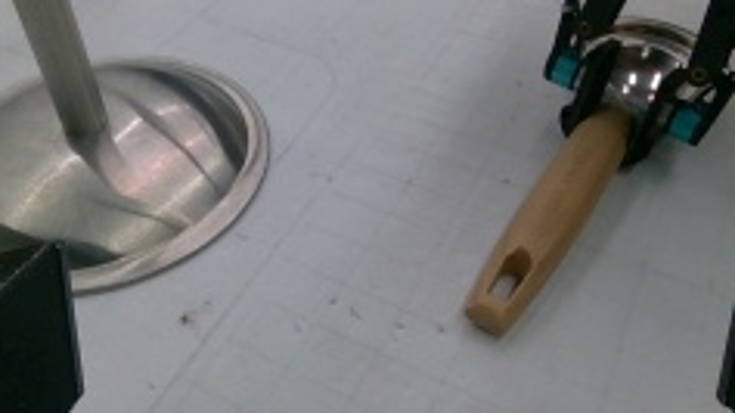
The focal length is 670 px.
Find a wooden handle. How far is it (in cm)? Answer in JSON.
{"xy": [562, 200], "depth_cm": 25.3}
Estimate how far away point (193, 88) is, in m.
0.325
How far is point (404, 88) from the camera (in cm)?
33.7
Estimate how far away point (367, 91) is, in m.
0.335
